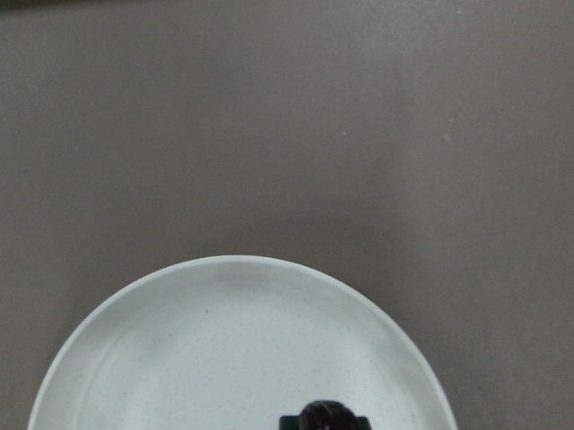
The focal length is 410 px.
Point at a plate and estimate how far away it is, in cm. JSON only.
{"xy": [224, 342], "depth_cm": 20.9}
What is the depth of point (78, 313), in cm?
22.5
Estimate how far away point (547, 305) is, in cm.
20.6
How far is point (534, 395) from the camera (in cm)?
20.3
